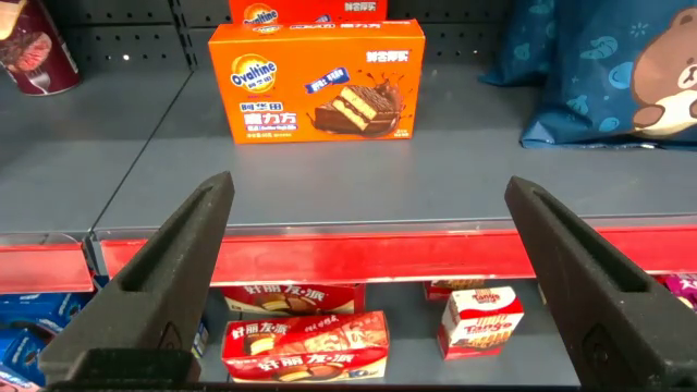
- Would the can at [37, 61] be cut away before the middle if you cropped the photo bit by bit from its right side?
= no
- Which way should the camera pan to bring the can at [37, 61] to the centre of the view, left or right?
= left
